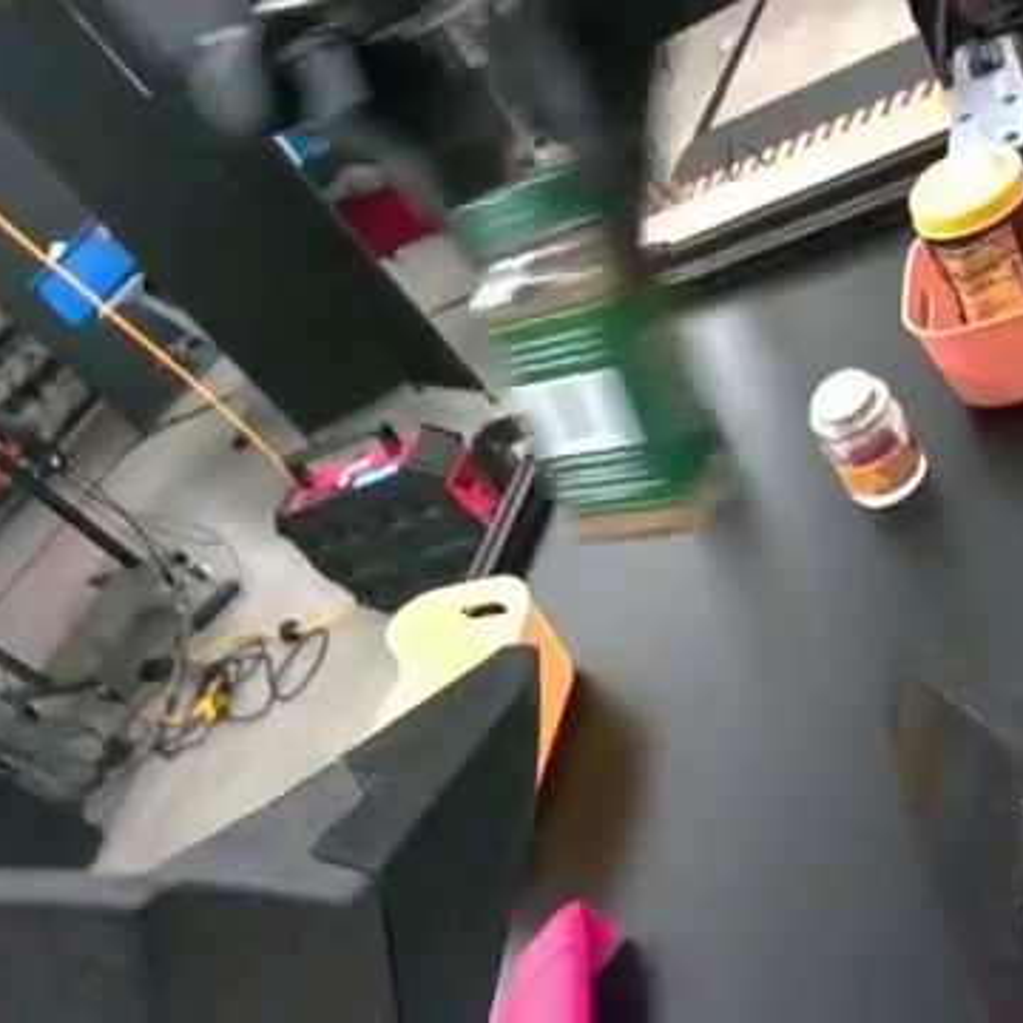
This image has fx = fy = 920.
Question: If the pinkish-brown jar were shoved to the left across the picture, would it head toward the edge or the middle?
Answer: the middle

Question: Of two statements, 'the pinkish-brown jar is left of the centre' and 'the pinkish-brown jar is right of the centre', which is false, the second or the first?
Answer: the first

